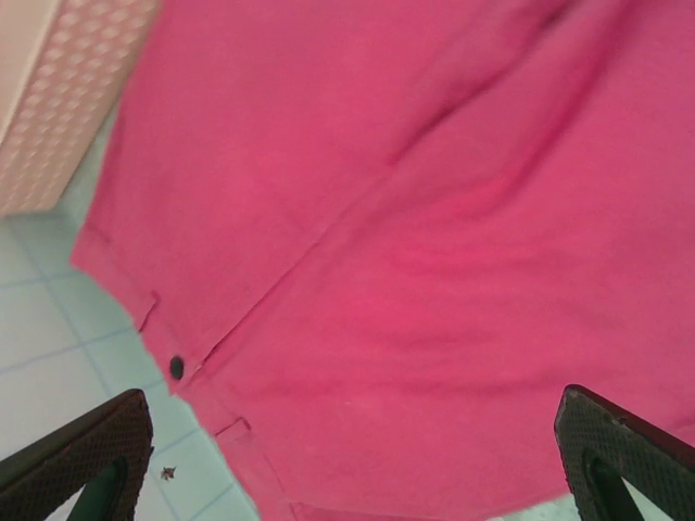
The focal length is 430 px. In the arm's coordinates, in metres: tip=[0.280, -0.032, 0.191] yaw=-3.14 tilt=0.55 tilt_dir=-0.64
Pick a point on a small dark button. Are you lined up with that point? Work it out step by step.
Small dark button: at (176, 368)
Spot straight below the gripper: (487, 277)
Offset right in the picture ≈ -0.281 m
Offset up in the picture ≈ -0.109 m
Picture right, in the arm's axes = (cos(yaw), sin(yaw)) = (cos(-3.14), sin(-3.14)) = (-1.000, -0.002)
Picture up, in the arm's axes = (-sin(yaw), cos(yaw)) = (0.002, -1.000)
Move = offset right * picture right + offset up * picture up = -0.281 * (-1.000, -0.002) + (-0.109) * (0.002, -1.000) = (0.281, 0.110) m
Goal = tip + move = (0.280, -0.032) + (0.281, 0.110) = (0.561, 0.078) m
Distance to move = sqrt(0.281^2 + 0.110^2) = 0.302 m
Lined up (within 0.02 m)? 0.302 >= 0.02, so no
